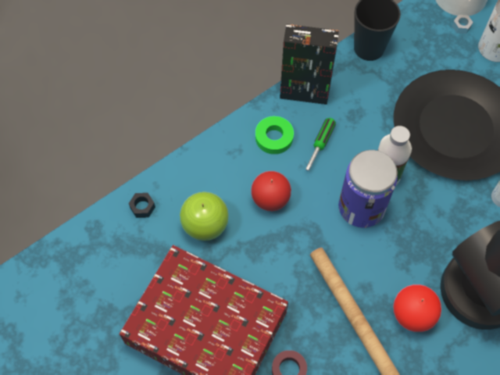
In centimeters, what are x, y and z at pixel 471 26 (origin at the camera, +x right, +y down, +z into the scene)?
(43.6, -31.7, 146.6)

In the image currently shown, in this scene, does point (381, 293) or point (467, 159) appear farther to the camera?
point (467, 159)

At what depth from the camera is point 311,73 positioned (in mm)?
1308

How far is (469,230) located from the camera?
1278 mm

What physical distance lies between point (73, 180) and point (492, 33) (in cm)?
139.5

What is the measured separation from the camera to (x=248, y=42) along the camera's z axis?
100.51 inches

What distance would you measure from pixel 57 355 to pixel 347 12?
1.80 meters

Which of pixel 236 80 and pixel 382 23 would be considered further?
pixel 236 80

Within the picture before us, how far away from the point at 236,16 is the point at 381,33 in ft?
4.37

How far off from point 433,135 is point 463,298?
32.1 centimetres

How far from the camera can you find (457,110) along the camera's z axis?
4.532 feet

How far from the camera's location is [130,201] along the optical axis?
1.28 meters

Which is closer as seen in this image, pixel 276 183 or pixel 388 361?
pixel 388 361

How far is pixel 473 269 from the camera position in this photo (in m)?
1.11

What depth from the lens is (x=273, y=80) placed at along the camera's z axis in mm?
2485

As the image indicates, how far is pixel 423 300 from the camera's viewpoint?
1.14m

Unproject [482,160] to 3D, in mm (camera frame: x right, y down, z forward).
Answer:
(414, -48, 1329)
